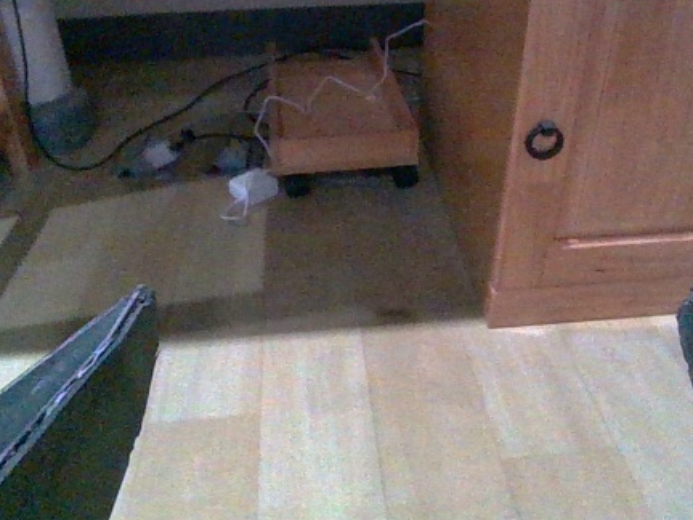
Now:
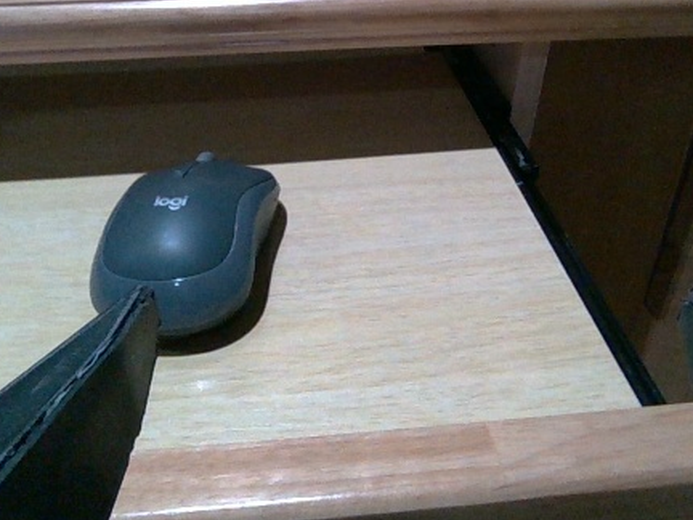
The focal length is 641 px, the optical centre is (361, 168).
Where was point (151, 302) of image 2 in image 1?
on the gripper
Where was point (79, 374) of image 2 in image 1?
on the gripper
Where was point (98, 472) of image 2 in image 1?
on the gripper
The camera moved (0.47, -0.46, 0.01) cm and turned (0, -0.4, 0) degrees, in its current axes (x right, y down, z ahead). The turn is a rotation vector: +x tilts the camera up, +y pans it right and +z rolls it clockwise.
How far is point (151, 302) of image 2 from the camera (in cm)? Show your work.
Match in image 1: it moves with the camera, so can't triangulate
Depth ~ 9.9 cm
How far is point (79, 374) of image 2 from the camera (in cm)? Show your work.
Match in image 1: it moves with the camera, so can't triangulate
Depth ~ 7.8 cm
